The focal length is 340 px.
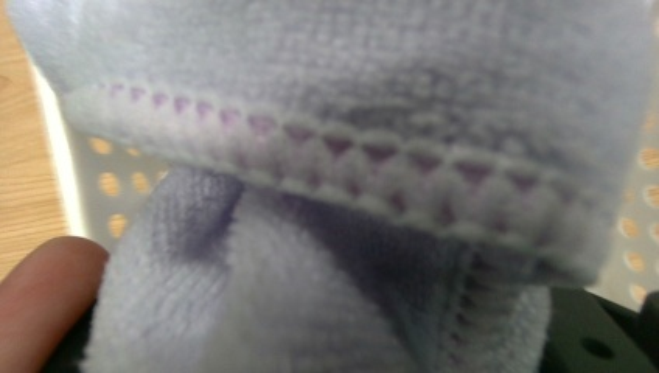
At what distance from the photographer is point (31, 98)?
0.195 m

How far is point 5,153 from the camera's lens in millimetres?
197

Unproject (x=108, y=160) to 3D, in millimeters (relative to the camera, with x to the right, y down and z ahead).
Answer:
(-78, -9, 119)

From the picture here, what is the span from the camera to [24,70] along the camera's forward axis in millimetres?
194

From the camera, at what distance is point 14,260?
0.199m

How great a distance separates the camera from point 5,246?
0.199 m

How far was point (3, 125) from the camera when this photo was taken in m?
0.197

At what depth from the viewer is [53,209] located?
196mm

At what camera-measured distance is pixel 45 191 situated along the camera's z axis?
196mm

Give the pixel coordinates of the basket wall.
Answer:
(117, 182)

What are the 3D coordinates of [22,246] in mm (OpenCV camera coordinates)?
(-182, 35, 198)

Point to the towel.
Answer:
(350, 76)
